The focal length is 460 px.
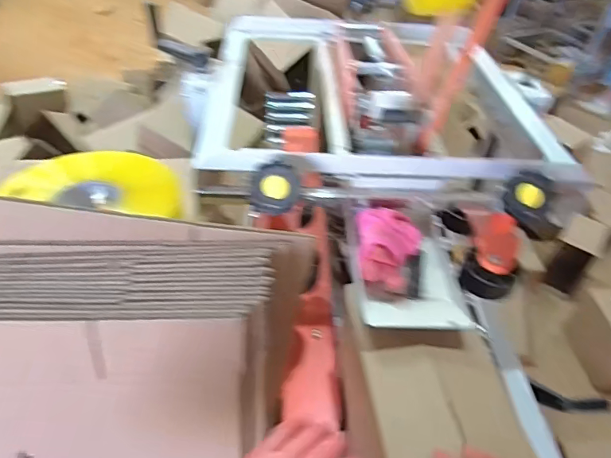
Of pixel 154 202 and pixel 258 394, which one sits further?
pixel 154 202

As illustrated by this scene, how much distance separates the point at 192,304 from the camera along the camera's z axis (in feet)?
1.52

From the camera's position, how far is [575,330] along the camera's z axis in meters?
2.45

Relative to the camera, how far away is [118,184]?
25.71 inches

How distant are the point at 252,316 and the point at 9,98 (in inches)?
100.08

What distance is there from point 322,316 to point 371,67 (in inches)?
16.66

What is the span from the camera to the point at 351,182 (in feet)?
2.03

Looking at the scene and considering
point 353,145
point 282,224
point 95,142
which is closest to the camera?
point 282,224

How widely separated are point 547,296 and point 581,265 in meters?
0.23

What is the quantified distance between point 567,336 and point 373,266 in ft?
7.76

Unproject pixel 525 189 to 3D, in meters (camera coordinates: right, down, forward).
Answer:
(0.279, -0.050, 0.581)

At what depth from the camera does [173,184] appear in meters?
0.67

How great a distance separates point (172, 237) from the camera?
0.52 meters

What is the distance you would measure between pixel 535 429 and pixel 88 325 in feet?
2.37

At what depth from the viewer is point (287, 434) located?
0.41m

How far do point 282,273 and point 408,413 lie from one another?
0.20 metres

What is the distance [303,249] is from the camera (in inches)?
21.41

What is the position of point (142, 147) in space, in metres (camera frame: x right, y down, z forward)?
(-0.473, -0.236, 1.326)

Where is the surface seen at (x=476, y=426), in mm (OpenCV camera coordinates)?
(167, 193, 447)

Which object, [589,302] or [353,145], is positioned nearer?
[353,145]

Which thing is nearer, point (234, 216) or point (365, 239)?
point (365, 239)

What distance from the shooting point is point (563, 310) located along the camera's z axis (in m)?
2.45

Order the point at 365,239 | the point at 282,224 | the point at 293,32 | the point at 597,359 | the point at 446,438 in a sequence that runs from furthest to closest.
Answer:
the point at 597,359 > the point at 293,32 > the point at 282,224 > the point at 365,239 > the point at 446,438
